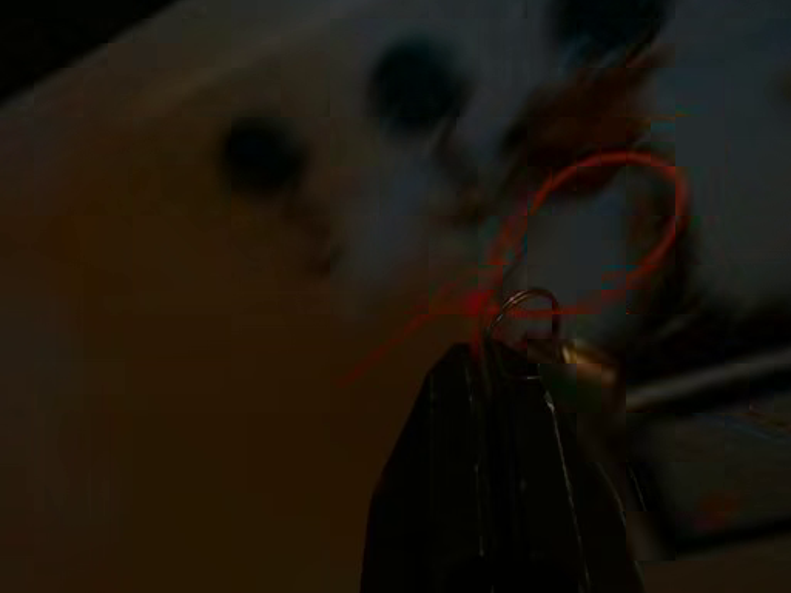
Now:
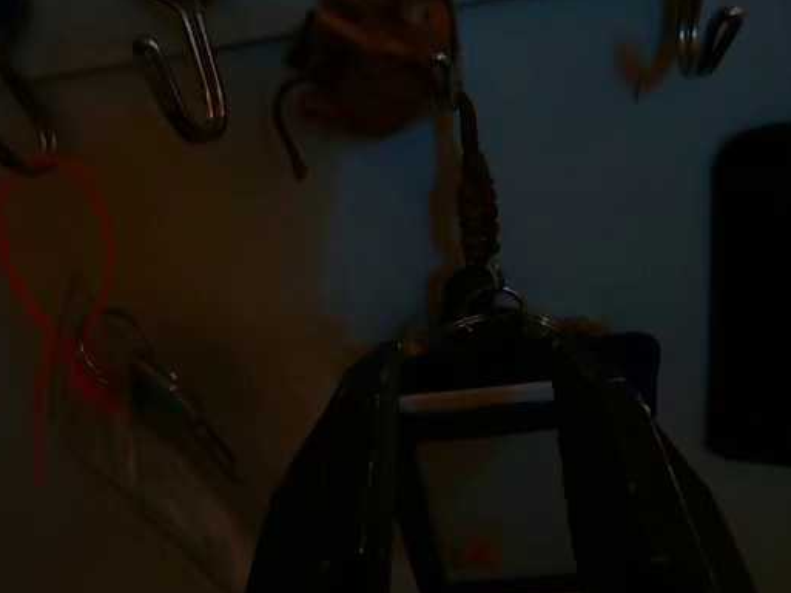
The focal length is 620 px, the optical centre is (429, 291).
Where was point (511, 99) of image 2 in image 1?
[689, 143]
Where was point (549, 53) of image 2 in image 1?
[717, 101]
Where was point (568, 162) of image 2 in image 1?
[745, 180]
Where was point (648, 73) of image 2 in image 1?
out of view
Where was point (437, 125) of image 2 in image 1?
[629, 177]
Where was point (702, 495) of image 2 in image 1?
on the gripper
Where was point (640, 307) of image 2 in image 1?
out of view
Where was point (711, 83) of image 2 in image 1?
out of view
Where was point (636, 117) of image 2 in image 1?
out of view
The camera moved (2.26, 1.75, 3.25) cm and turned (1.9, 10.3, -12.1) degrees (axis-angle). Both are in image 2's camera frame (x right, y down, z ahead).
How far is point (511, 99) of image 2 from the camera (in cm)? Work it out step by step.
Same point in image 1: (689, 143)
Lens distortion: small
Corrected for the turn = (689, 143) rotated by (-1.9, -10.3, 12.1) degrees = (586, 215)
Shift in y = 215 - 99 = 116 px
Pixels from centre = 215 - 291 = -76 px
Depth = (focal length · move down - pixels from centre · move ahead) / shift = (620 · 1.75 - (-76) · 3.25) / 116 = (1085 - (-247)) / 116 = 1332 / 116 = 11.5 cm
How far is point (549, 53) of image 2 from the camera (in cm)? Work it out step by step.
Same point in image 1: (717, 101)
Lens distortion: small
Corrected for the turn = (717, 101) rotated by (-1.9, -10.3, 12.1) degrees = (618, 183)
Shift in y = 183 - 53 = 130 px
Pixels from centre = 183 - 291 = -108 px
Depth = (focal length · move down - pixels from centre · move ahead) / shift = (620 · 1.75 - (-108) · 3.25) / 130 = (1085 - (-351)) / 130 = 1436 / 130 = 11.0 cm
